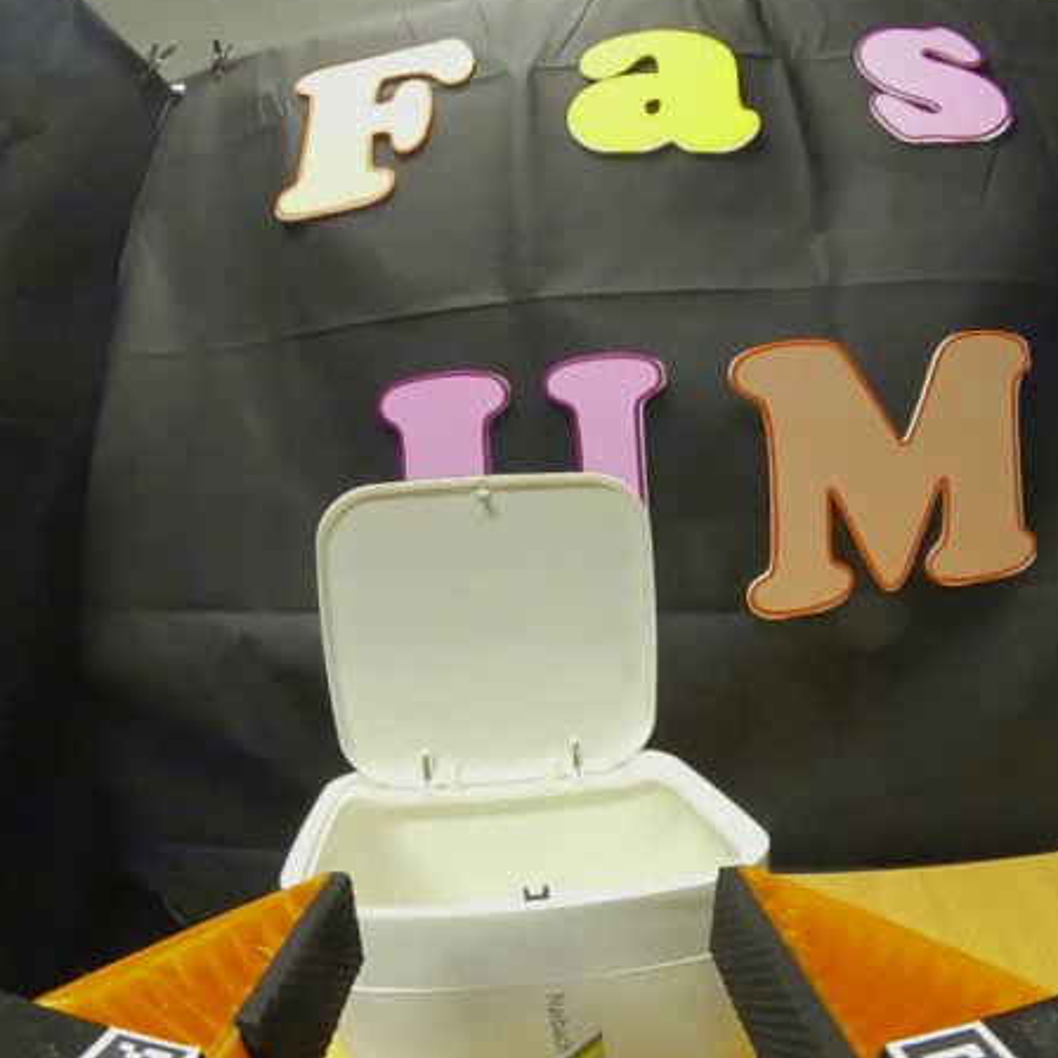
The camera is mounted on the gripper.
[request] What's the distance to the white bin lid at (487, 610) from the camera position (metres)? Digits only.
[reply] 0.41
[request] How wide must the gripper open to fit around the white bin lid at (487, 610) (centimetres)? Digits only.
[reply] 19
